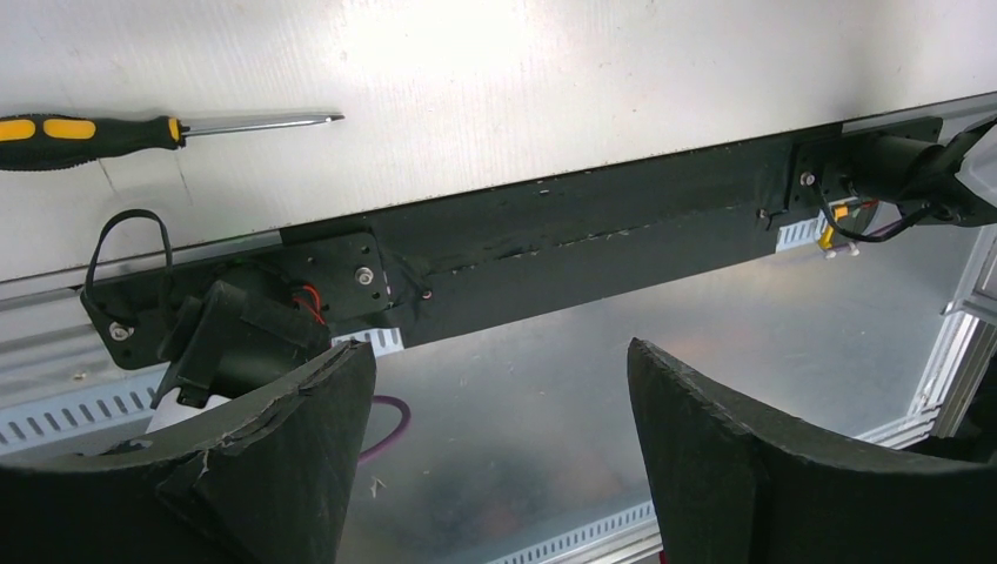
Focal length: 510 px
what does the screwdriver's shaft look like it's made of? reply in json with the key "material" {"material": "metal"}
What left-right shift would put the TCP in line with the orange-and-black screwdriver seen at 95,127 in millimeters? Number only. Positive means right. -234
the depth at the orange-and-black screwdriver seen at 95,127 in millimeters? Number only. 288
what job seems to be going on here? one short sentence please it looks like a robot is set up at a workbench to do something with a screwdriver.
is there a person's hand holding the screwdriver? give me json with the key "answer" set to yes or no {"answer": "no"}
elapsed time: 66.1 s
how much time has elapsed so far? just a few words 66.1 seconds
Give the distance from the end effector fingertips to the black base rail seen at 564,234. Give it in millimeters. Number only. 310
